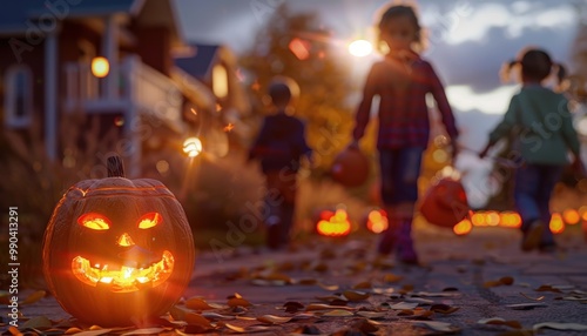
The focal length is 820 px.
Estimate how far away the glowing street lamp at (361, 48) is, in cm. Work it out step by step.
Opposite edges: (348, 48), (372, 48)
Real span ≈ 20.9 cm
Apparent span = 372 - 348 = 24 px
Distance from the camera = focal length * real span / apparent span = 820 * 20.9 / 24 = 714.1 cm
